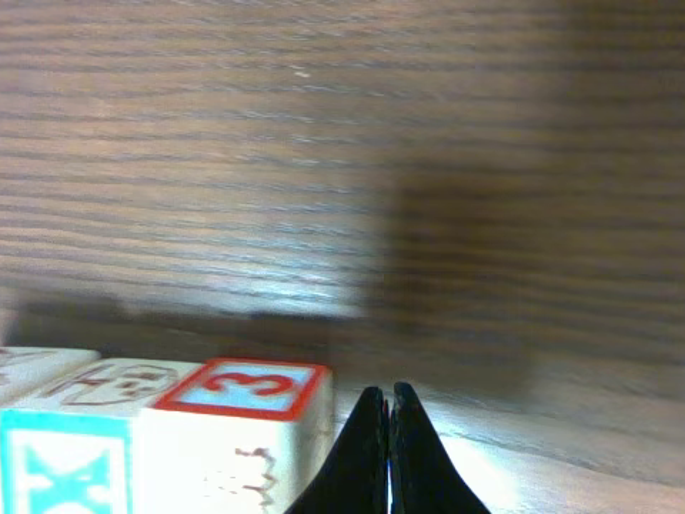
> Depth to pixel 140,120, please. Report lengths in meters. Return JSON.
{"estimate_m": 0.115}
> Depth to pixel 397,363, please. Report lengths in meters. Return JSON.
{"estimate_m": 0.108}
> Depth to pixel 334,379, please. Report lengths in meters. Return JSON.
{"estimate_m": 0.112}
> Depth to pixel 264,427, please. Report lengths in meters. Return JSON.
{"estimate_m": 0.085}
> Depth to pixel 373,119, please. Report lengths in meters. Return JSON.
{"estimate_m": 0.103}
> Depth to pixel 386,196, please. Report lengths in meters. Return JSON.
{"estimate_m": 0.105}
